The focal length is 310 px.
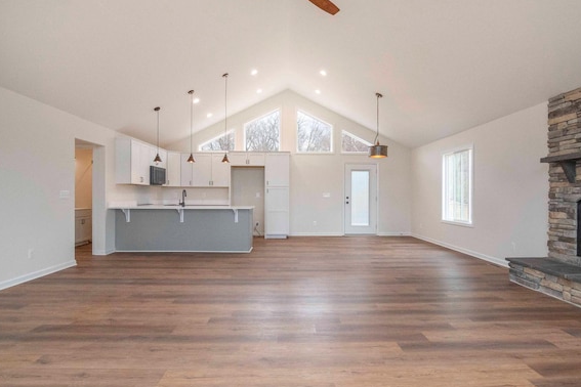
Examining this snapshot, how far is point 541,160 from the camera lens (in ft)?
13.0

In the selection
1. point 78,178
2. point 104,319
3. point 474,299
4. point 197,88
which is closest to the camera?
point 104,319

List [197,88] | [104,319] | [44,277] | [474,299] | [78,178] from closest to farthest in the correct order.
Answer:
[104,319], [474,299], [44,277], [197,88], [78,178]

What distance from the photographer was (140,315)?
2.94 metres

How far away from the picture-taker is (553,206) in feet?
13.3

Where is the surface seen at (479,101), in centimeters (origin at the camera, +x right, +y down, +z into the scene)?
(307, -149, 493)

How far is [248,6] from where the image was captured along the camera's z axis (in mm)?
4414

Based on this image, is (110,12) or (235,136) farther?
(235,136)

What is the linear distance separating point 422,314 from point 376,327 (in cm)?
60

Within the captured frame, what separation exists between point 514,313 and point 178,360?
3.05 metres

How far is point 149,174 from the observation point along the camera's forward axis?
7.09 m

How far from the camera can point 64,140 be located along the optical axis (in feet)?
16.0

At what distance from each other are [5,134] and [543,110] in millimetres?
7085

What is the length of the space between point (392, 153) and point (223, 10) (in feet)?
20.1

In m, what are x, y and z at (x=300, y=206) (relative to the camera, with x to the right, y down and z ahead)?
(0.30, 0.37, 8.79)

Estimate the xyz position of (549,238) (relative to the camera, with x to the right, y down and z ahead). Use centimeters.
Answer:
(353, 61, 411)

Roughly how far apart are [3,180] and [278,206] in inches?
220

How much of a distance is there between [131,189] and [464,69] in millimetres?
6816

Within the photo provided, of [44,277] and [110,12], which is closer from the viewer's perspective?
[110,12]

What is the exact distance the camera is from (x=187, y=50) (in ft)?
15.6

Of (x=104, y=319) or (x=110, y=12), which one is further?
(x=110, y=12)

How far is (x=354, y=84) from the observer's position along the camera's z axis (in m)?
6.27

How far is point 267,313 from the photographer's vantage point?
2984 mm
